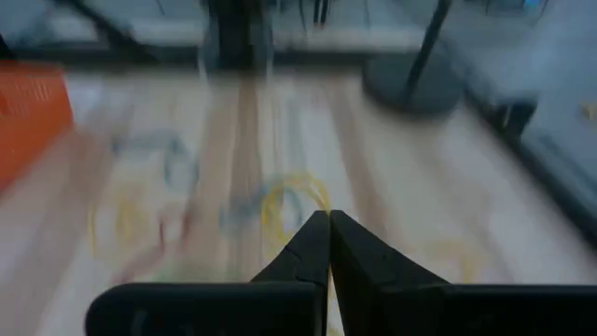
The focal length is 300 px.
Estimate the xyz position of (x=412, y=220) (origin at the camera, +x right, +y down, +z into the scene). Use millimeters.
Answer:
(117, 52, 311)

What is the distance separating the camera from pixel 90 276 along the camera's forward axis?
0.821ft

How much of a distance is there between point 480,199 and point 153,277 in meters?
0.342

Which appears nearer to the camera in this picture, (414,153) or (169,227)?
(169,227)

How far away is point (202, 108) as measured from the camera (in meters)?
0.426

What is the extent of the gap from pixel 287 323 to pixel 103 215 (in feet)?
1.051

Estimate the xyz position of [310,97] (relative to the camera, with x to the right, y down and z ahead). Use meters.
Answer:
(0.016, -0.111, 0.461)

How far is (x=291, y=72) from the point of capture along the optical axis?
1.684 ft

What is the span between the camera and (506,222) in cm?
31.6

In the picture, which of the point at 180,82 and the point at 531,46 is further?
the point at 531,46

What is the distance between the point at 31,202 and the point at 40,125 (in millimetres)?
93

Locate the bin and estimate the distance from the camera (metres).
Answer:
[30, 115], 0.320 metres

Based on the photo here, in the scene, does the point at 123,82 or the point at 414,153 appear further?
the point at 123,82

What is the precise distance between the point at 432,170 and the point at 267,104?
0.242 metres

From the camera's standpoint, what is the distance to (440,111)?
42.0cm

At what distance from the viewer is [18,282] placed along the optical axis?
0.244m

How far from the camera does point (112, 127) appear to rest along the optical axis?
1.266ft

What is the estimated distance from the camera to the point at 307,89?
478mm
